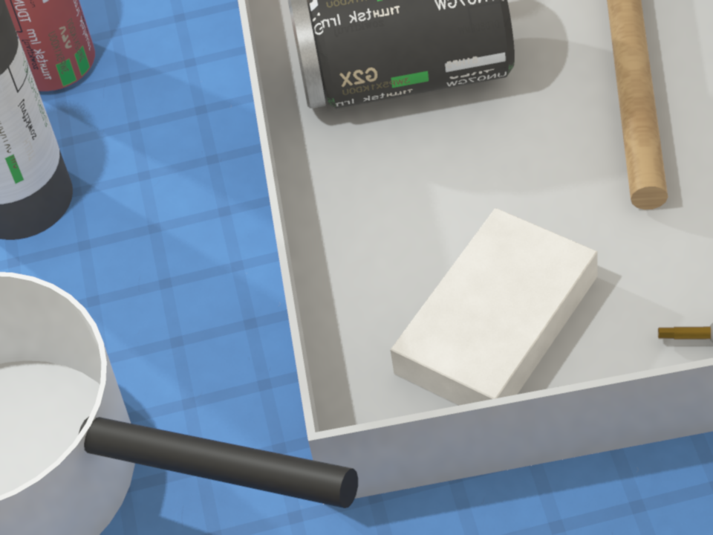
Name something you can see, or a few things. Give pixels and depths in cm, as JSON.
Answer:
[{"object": "jar", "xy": [398, 47], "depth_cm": 117.7}]

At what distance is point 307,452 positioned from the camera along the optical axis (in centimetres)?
107.2

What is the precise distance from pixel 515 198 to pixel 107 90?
32.7 centimetres

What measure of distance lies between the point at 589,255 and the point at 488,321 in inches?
3.24

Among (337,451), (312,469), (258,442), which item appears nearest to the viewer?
(312,469)

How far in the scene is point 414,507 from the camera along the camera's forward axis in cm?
104.0

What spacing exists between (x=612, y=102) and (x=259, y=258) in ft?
0.908

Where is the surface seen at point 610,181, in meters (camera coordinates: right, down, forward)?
(0.175, -0.059, 1.174)

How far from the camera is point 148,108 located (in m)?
1.265

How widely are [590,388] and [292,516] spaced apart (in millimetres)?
201

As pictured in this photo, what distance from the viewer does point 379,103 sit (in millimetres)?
1240

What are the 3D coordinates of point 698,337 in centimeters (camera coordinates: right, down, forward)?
(21.6, 4.4, 107.8)

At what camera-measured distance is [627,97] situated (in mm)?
1187

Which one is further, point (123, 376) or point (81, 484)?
point (123, 376)

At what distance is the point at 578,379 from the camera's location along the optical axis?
3.543 ft

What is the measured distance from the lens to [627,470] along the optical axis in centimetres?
104.0

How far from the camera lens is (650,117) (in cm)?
117.5
